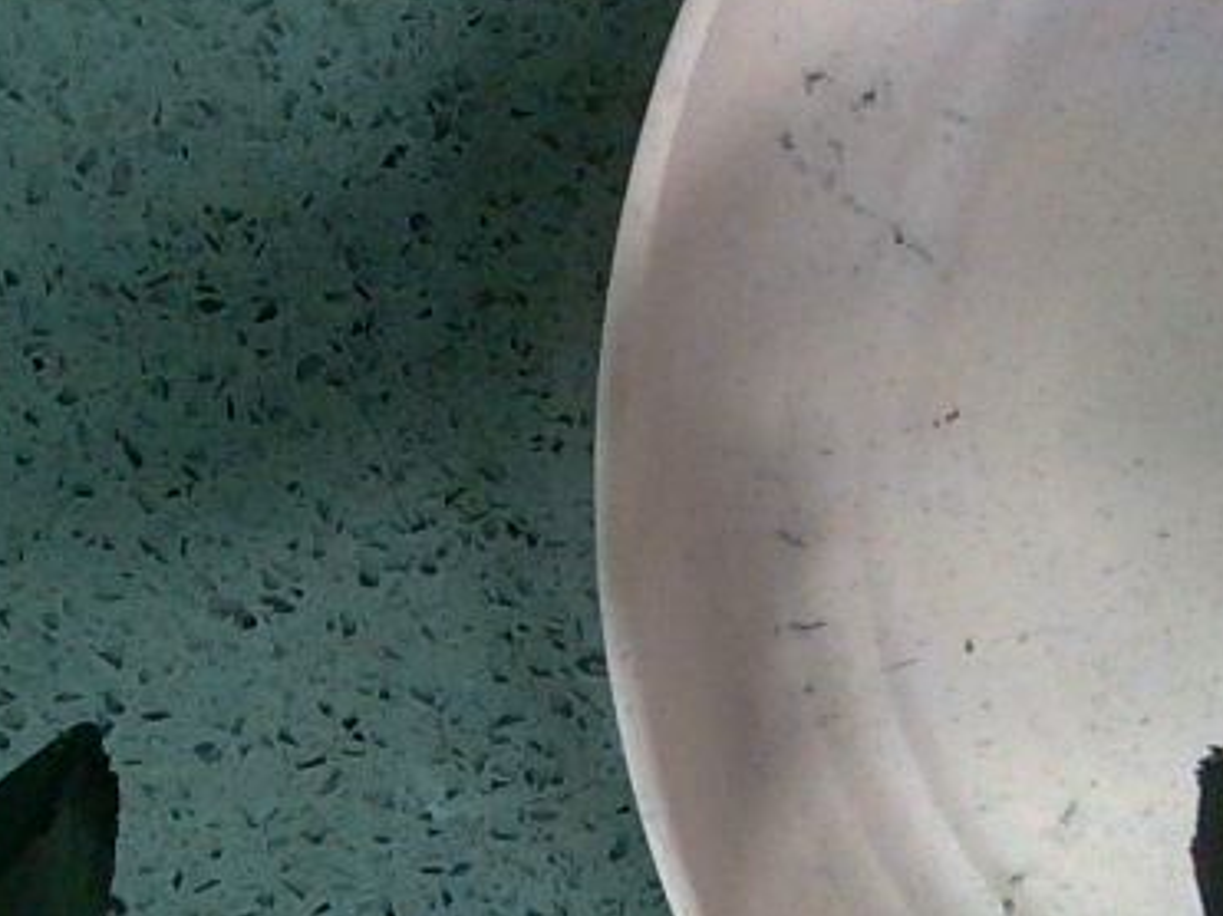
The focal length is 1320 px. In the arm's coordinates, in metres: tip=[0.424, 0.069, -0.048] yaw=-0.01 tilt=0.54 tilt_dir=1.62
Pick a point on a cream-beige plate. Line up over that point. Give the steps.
Cream-beige plate: pixel (1099, 334)
Where the gripper would land: (640, 744)
Gap right in the picture ~ 0.050 m
Gap up in the picture ~ 0.040 m
Picture right, in the arm's axes = (cos(yaw), sin(yaw)) = (cos(-0.01), sin(-0.01)) = (1.000, -0.010)
Picture up, in the arm's axes = (-sin(yaw), cos(yaw)) = (0.010, 1.000)
Move = gap right * picture right + gap up * picture up = 0.050 * (1.000, -0.010) + 0.040 * (0.010, 1.000) = (0.050, 0.040) m
New position = tip + move = (0.424, 0.069) + (0.050, 0.040) = (0.474, 0.109) m
Distance to move = sqrt(0.050**2 + 0.040**2) = 0.064 m
Lined up before the move (within 0.02 m)? 0.064 >= 0.02, so no
